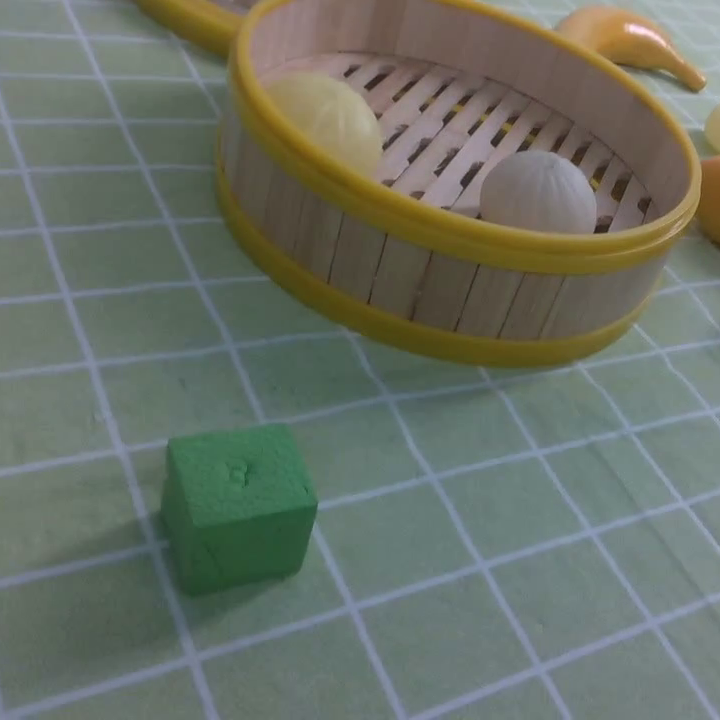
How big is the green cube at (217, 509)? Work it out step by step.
True size: about 4.5 cm
Edge pixels: (164, 521), (313, 490)
Size in pixels = sqrt((313 - 164)^2 + (521 - 490)^2) = 152 px
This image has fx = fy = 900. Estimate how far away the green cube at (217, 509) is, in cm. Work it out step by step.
Distance from the camera = focal length * true size / size in pixels = 900 * 4.5 / 152 = 26.6 cm
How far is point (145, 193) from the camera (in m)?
0.390
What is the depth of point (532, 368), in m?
0.385
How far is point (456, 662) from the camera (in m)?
0.273
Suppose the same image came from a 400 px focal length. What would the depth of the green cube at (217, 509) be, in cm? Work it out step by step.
Distance from the camera = focal length * true size / size in pixels = 400 * 4.5 / 152 = 11.8 cm
